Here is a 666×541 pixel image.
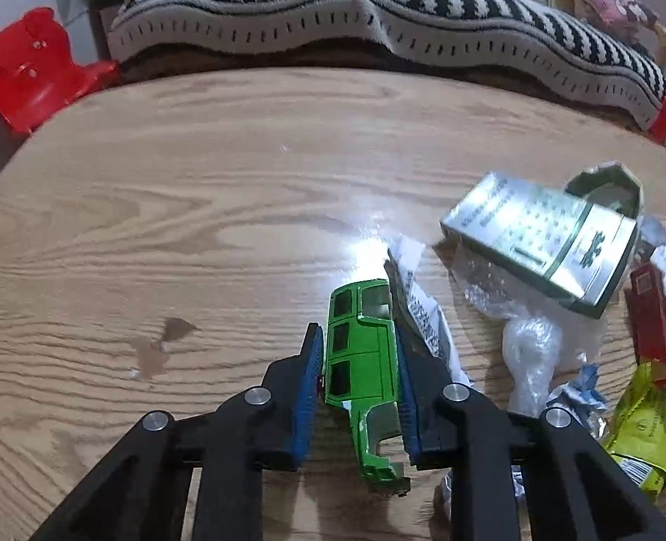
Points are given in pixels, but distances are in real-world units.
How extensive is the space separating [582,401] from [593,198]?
138mm

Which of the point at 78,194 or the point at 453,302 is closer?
the point at 453,302

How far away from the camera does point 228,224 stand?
0.199 meters

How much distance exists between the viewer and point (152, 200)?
20.7 cm

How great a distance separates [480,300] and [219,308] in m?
0.136

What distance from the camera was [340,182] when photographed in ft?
0.725

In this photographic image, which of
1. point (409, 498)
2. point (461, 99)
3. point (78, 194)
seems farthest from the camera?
point (461, 99)

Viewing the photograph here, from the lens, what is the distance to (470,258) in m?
0.175

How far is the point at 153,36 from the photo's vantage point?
0.573 metres

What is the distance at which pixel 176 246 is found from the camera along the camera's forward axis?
18.9 cm

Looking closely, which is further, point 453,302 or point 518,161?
point 518,161

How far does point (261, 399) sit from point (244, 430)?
0.011m

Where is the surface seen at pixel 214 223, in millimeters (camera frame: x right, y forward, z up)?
(-74, 199, 28)

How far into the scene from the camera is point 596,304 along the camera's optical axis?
0.381ft

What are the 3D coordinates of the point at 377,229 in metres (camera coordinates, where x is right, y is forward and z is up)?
(0.027, 0.201, 0.025)

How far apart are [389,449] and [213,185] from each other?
19.1cm

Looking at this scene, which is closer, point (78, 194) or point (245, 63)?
point (78, 194)

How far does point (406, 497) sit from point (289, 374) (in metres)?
0.092

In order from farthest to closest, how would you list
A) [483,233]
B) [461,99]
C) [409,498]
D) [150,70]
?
[150,70], [461,99], [483,233], [409,498]

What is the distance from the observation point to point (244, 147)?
0.237 meters

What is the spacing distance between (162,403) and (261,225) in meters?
0.116

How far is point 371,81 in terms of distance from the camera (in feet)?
0.981

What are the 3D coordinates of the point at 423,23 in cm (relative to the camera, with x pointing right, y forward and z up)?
(19.0, 56.6, 53.1)
